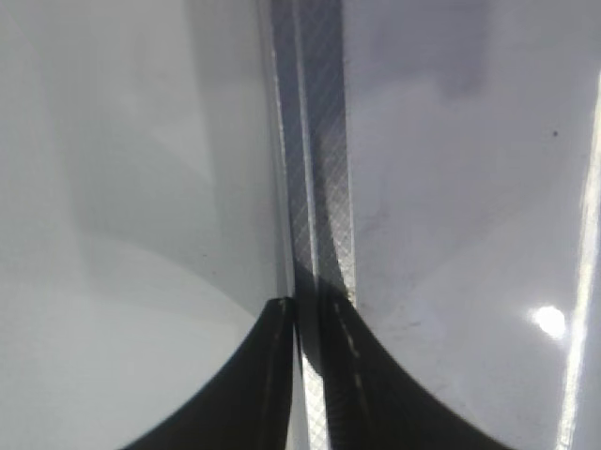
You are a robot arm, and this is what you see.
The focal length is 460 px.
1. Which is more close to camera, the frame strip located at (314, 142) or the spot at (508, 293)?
frame strip located at (314, 142)
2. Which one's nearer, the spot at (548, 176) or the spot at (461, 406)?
spot at (548, 176)
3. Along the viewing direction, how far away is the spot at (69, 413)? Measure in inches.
5.5
